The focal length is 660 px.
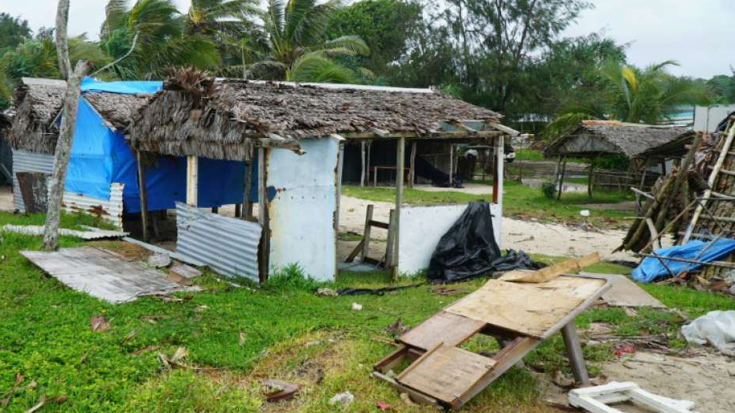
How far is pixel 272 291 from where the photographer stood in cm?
860

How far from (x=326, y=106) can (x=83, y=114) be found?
5.72 meters

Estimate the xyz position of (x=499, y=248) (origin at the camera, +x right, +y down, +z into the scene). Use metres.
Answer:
(2.21, 0.71, 11.05)

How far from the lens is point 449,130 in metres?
11.0

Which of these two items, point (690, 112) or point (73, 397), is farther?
point (690, 112)

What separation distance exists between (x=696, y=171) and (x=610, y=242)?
354 centimetres

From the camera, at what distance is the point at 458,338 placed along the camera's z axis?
513cm

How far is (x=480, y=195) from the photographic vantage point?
2352 cm

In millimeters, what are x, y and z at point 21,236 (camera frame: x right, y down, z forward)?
(-5553, 487, 10595)

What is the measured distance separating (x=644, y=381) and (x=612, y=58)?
997 inches

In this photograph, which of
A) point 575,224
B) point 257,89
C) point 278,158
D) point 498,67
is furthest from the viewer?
point 498,67

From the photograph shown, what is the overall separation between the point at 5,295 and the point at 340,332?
3.99 m

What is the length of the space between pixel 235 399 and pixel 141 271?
459cm

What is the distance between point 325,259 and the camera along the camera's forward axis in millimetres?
9276

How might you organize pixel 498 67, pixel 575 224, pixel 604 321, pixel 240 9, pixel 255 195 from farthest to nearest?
pixel 498 67 → pixel 240 9 → pixel 575 224 → pixel 255 195 → pixel 604 321

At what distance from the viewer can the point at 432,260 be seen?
1054 cm

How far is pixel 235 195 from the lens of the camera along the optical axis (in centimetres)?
1349

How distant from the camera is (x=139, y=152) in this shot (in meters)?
12.0

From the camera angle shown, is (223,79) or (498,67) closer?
(223,79)

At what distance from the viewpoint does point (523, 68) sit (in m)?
32.1

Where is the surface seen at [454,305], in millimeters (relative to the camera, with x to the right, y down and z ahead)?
(752, 851, 5666)

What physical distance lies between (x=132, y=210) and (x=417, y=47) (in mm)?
23297

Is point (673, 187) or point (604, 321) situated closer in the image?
point (604, 321)
